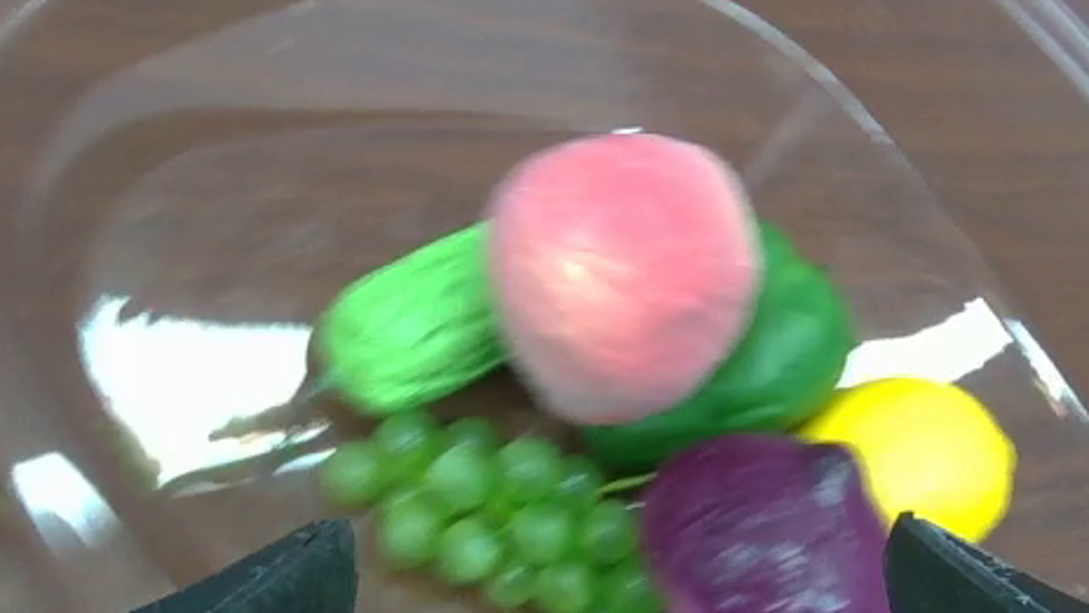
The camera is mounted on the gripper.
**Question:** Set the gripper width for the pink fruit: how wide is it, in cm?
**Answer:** 7.1

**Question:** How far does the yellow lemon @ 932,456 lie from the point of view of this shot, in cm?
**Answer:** 28.6

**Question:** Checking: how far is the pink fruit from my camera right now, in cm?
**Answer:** 22.2

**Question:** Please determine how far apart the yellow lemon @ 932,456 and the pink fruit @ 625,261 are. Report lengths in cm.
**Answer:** 12.5

